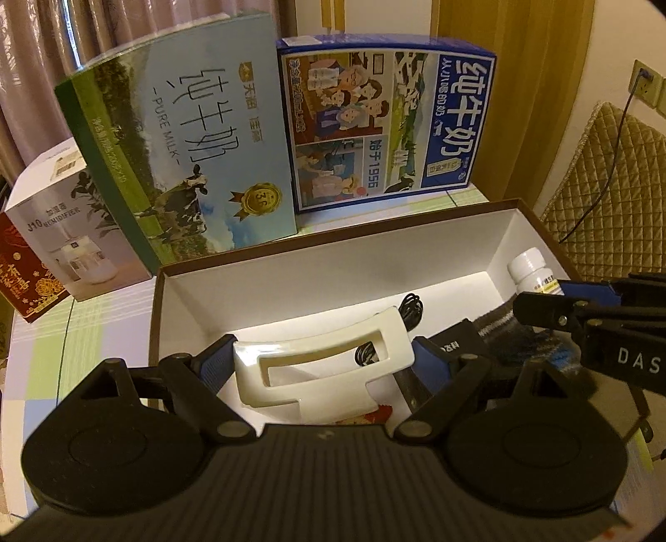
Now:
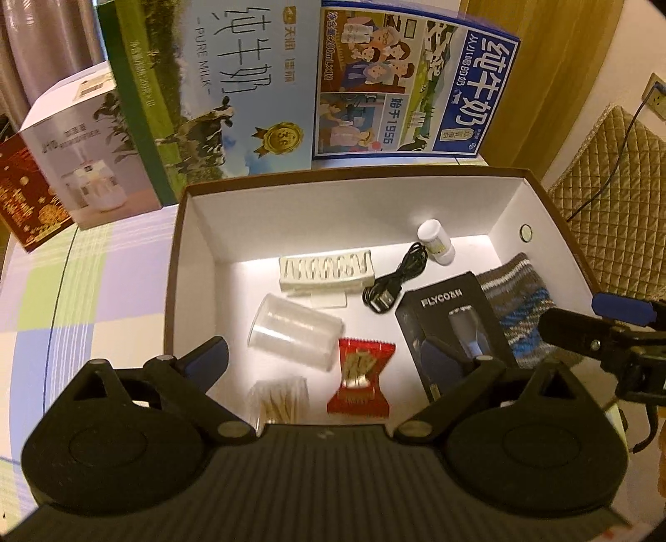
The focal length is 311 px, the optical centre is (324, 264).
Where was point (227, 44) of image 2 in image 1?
[188, 111]
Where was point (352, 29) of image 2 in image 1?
[318, 74]
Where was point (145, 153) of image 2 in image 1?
[126, 227]
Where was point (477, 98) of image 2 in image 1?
[460, 125]
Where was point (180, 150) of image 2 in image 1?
[160, 222]
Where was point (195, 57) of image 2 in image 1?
[158, 128]
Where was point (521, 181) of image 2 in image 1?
[513, 212]
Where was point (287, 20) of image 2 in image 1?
[244, 78]
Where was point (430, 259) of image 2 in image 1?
[425, 309]
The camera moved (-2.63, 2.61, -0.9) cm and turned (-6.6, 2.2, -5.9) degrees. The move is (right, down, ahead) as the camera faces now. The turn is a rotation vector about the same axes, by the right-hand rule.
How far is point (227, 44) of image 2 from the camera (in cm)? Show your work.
In image 1: (188, 111)
Lens distortion: too large to triangulate
Estimated depth: about 22.0 cm
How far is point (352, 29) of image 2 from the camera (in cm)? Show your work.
In image 1: (318, 74)
Lens distortion: too large to triangulate
Estimated depth: about 26.9 cm
